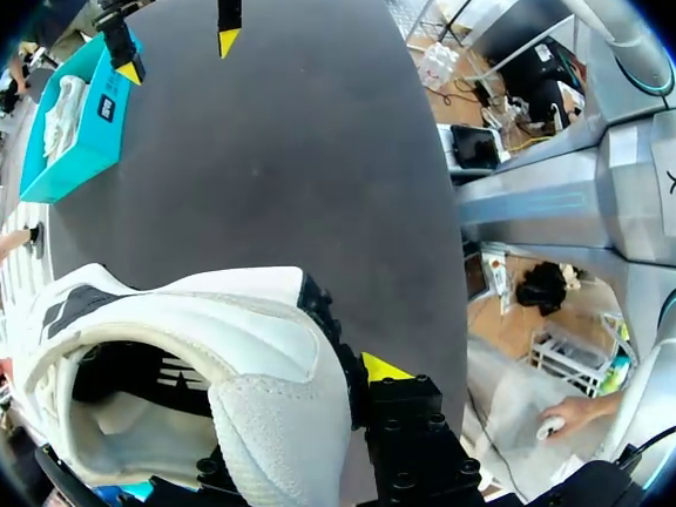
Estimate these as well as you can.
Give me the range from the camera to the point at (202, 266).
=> 37 cm.
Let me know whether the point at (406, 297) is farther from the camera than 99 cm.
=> Nope.
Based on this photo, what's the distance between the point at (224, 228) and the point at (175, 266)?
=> 12 cm.
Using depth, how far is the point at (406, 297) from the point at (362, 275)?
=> 9 cm.
